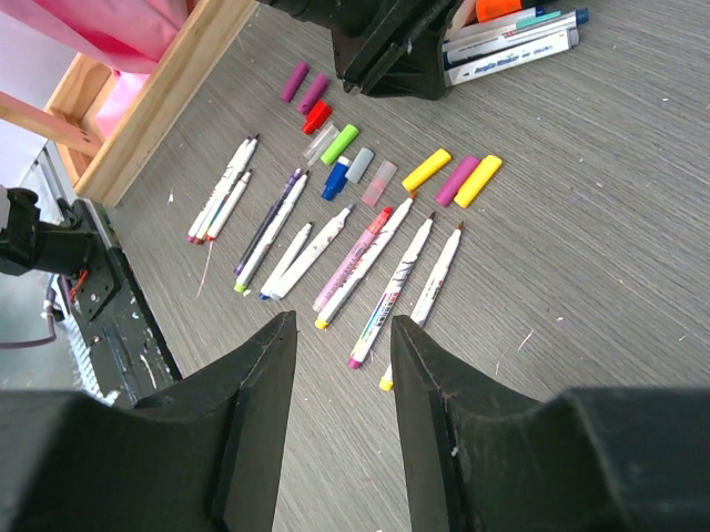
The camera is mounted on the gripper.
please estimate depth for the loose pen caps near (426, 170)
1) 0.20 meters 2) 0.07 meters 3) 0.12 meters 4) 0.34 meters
4

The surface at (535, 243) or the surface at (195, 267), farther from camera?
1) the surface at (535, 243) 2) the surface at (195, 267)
2

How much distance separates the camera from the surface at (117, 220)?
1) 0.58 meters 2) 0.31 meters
1

